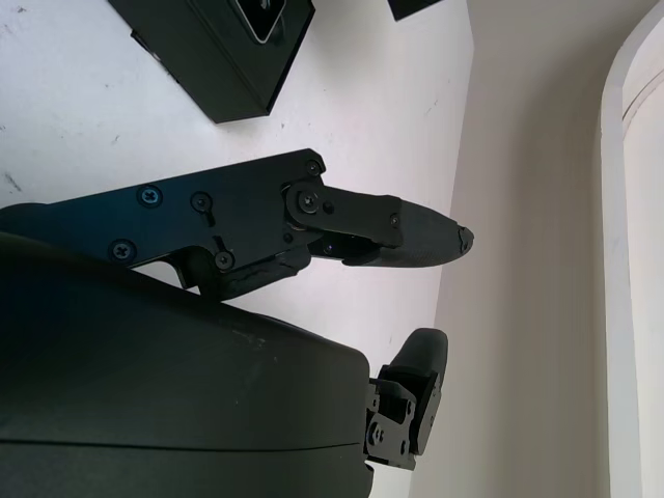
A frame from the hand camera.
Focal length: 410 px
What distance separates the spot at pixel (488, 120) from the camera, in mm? Approximately 798 millimeters.
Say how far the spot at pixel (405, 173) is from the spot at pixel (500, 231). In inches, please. Approximately 11.9 inches.
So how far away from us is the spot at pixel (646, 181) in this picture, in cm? Approximately 71.0 centimeters.
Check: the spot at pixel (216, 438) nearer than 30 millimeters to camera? No.
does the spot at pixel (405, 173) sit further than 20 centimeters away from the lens Yes.
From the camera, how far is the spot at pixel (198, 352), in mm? Approximately 62 millimeters.
